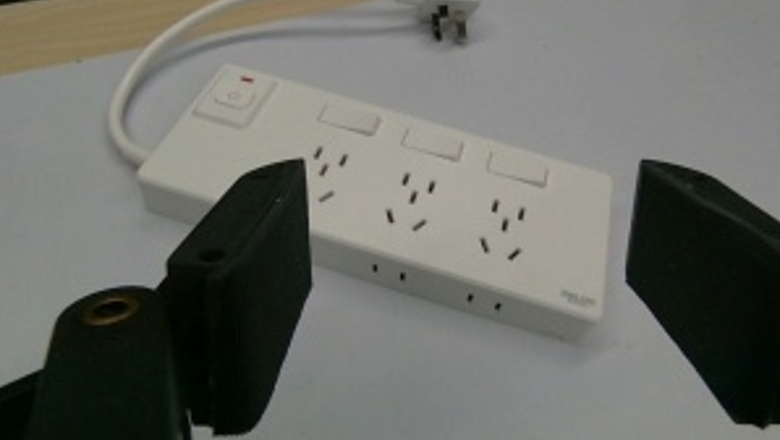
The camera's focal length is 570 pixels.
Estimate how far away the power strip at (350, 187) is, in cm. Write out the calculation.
True size: about 21.1 cm
Edge pixels: (169, 133), (606, 263)
Size in the image = sqrt((606 - 169)^2 + (263 - 133)^2) = 456 px
Distance from the camera = focal length * true size / size in the image = 570 * 21.1 / 456 = 26.4 cm
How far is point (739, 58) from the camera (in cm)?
41.0
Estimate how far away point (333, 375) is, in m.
0.232
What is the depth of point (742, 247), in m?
0.080
